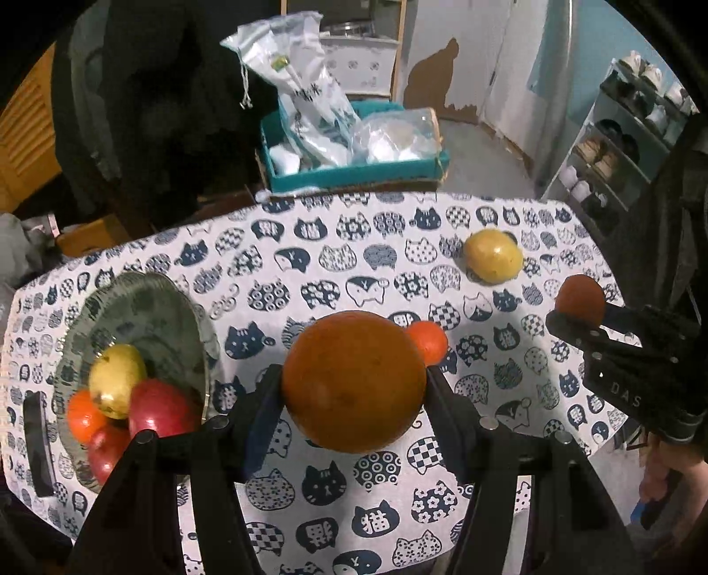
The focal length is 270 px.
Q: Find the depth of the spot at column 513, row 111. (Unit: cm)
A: 115.6 centimeters
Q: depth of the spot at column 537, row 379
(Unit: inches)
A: 9.8 inches
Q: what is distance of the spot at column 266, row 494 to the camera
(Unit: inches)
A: 6.5 inches
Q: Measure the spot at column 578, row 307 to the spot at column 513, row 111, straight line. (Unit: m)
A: 1.761 meters
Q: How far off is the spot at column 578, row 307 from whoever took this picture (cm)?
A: 13.8 centimeters
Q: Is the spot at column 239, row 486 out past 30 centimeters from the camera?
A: no
